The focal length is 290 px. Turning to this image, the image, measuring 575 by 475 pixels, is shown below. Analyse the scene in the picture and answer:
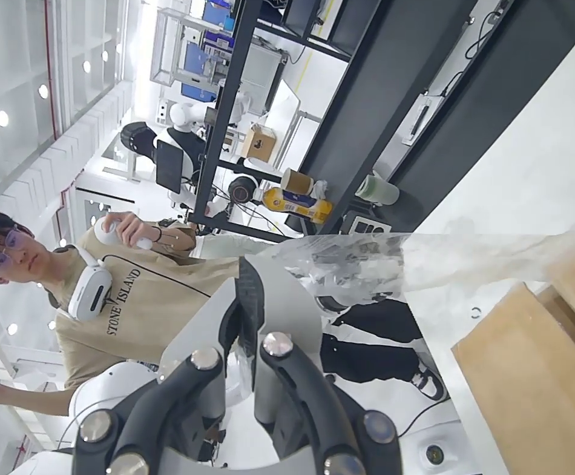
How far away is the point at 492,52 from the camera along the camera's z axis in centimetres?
86.4

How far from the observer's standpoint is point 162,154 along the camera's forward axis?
1.37 meters

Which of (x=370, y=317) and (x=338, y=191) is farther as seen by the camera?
(x=370, y=317)

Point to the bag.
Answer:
(356, 265)

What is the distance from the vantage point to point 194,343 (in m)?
0.09

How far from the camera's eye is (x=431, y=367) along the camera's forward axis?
1.16 metres

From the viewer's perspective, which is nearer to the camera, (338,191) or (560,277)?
(560,277)

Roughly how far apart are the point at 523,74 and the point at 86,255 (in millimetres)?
1228

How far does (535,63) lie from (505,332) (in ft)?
2.59

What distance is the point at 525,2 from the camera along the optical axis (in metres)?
0.79

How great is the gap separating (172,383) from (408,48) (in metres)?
0.75

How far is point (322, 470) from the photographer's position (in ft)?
0.19

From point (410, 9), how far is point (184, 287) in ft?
2.80

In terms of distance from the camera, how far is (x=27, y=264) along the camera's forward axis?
2.300ft

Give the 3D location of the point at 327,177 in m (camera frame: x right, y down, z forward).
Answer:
(0.104, -0.150, 0.833)

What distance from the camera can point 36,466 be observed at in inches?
11.75

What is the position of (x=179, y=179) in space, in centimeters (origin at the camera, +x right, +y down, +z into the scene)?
(-53.3, -26.4, 140.9)

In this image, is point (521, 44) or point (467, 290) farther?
point (521, 44)
